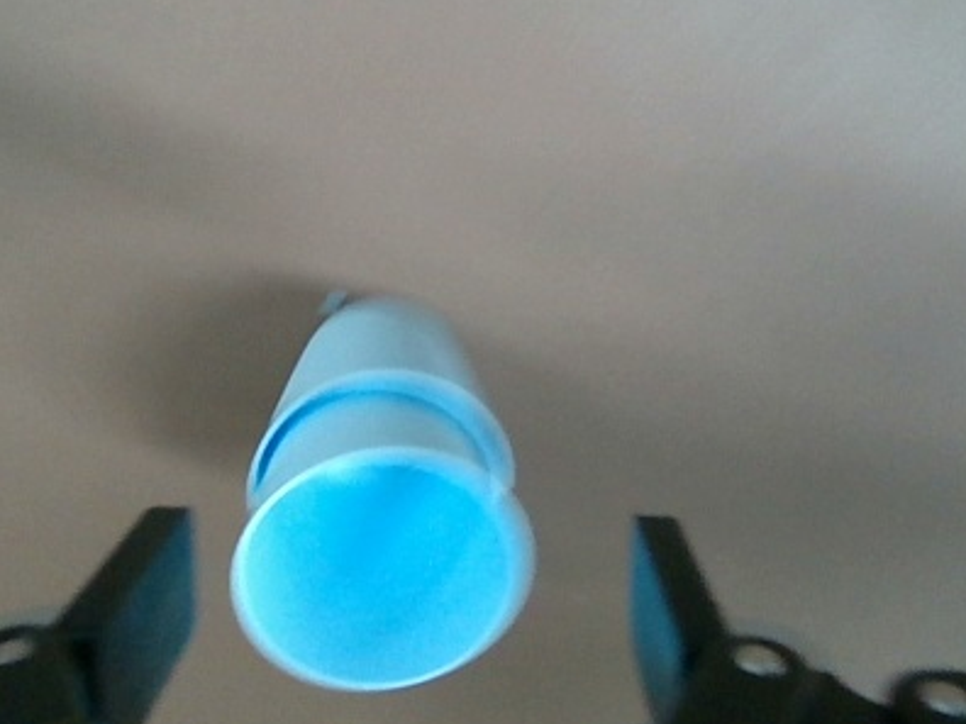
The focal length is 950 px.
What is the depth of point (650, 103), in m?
0.335
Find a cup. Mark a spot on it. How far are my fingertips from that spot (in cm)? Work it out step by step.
Where the fingertips would meet: pixel (412, 582), depth: about 16.4 cm
Cup: pixel (406, 605), depth: about 24.4 cm
Forward = object depth - fingertip depth = 24.4 - 16.4 = 8.0 cm
Right of the fingertips: about -0.7 cm
Down from the fingertips: about 3.6 cm
Total distance = sqrt(forward^2 + right^2 + down^2) = sqrt(8.0^2 + (-0.7)^2 + 3.6^2) = 8.8 cm
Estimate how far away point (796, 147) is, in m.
0.344
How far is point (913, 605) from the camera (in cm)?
41.2
